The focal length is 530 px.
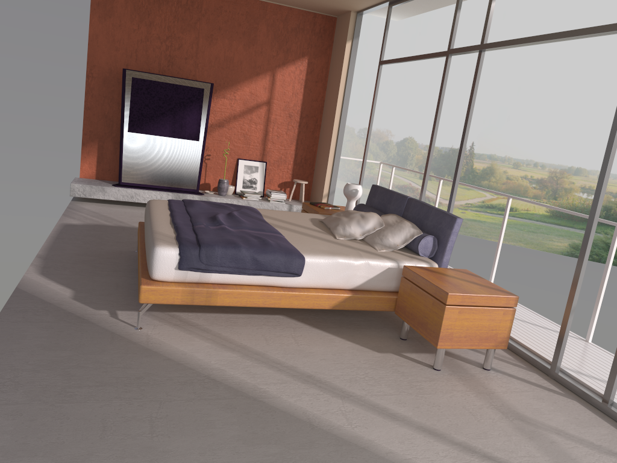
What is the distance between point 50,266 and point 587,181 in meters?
22.2

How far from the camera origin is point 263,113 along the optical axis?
820 centimetres

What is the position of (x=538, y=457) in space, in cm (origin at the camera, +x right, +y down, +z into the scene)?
(119, 116, 275)

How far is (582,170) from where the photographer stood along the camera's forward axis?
2190cm

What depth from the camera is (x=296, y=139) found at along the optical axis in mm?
8452

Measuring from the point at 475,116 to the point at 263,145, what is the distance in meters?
17.2

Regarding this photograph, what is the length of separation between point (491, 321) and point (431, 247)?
0.95 meters

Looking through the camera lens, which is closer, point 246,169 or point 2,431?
point 2,431

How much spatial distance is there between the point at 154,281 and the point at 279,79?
529 centimetres

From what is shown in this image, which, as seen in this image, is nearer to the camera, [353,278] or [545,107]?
[353,278]

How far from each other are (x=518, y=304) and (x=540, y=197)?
19154 millimetres

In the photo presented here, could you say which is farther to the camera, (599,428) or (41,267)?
(41,267)

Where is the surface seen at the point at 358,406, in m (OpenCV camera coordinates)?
(0.28, 0.98, 3.00)

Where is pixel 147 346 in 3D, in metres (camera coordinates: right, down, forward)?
(-1.01, 0.72, 3.34)

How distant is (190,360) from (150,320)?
658 mm

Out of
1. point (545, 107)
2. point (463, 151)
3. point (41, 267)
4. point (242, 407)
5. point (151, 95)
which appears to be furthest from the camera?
point (545, 107)

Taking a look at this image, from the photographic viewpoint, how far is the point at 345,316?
14.5 ft

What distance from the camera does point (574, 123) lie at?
71.5ft

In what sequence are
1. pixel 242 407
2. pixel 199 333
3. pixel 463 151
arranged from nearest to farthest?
pixel 242 407
pixel 199 333
pixel 463 151

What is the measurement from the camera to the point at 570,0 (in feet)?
69.8

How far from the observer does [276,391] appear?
9.91 feet

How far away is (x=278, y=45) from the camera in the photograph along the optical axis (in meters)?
8.04

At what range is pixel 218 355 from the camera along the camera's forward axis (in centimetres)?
336
